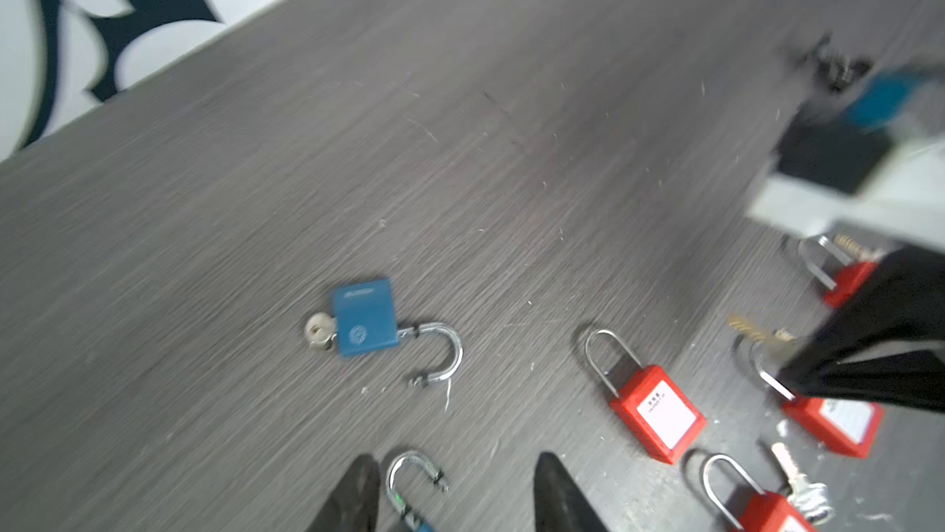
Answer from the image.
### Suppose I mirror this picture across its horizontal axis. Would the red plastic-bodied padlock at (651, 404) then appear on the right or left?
Right

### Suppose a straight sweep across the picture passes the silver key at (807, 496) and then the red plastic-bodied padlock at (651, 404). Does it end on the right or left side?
Left

